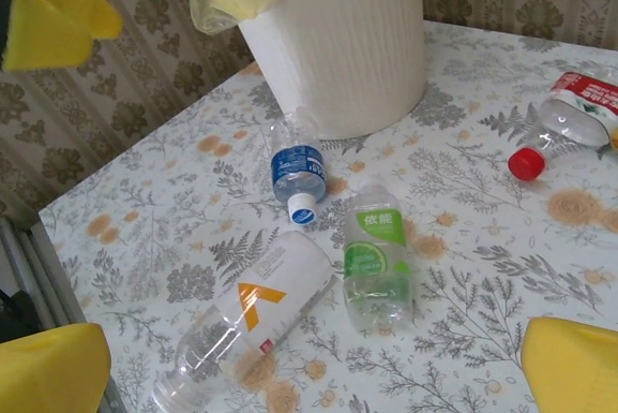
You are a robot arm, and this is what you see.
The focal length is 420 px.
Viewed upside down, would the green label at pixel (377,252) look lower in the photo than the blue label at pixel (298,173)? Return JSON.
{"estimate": "no"}
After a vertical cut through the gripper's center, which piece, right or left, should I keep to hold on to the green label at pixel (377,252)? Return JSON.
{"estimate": "right"}
